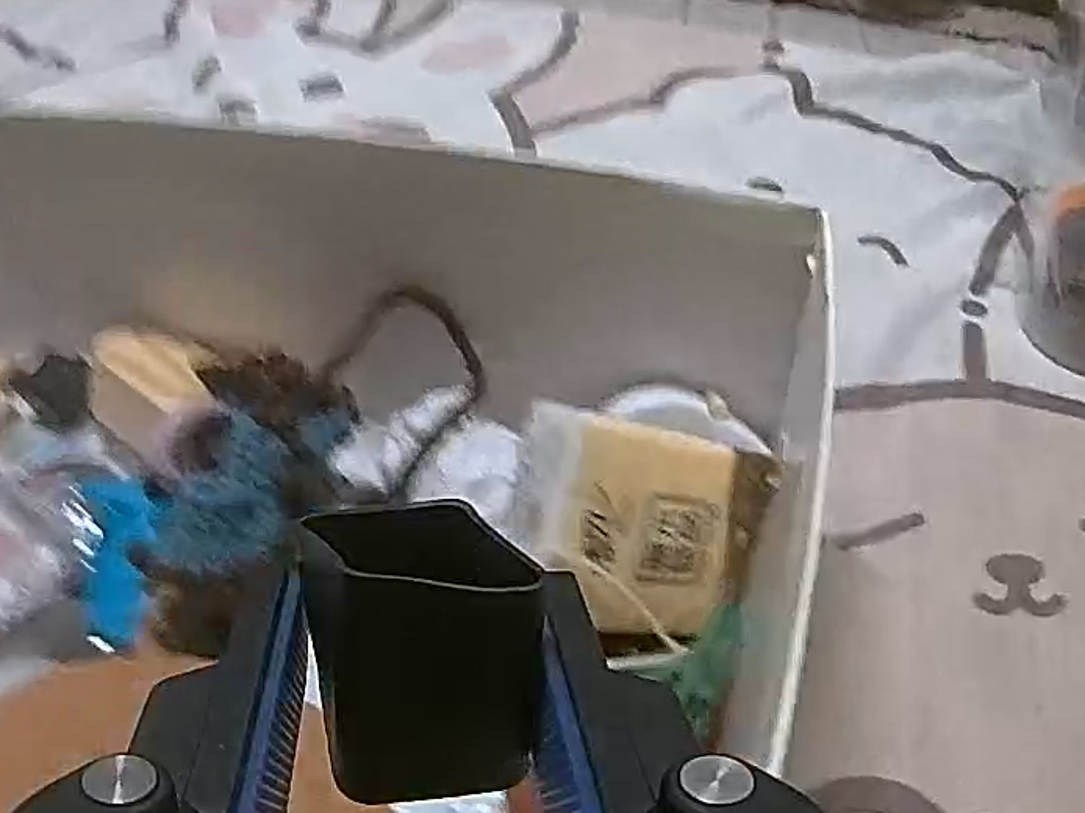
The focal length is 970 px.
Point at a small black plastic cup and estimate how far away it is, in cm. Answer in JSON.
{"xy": [419, 607], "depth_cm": 10.2}
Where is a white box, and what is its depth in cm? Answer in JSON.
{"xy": [19, 233], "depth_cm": 36.2}
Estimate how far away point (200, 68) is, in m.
0.58
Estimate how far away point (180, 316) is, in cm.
35.4
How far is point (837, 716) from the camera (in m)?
0.24
